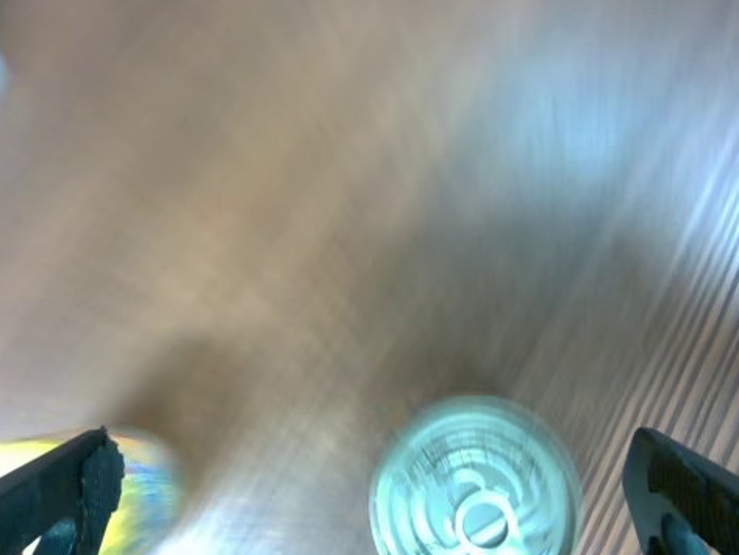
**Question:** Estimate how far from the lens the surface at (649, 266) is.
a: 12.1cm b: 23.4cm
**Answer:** b: 23.4cm

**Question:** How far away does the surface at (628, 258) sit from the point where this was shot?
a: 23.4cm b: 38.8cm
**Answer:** a: 23.4cm

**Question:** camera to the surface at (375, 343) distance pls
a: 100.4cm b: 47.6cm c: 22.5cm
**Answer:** c: 22.5cm

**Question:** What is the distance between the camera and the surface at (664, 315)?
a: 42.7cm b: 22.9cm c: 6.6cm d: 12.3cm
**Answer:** b: 22.9cm

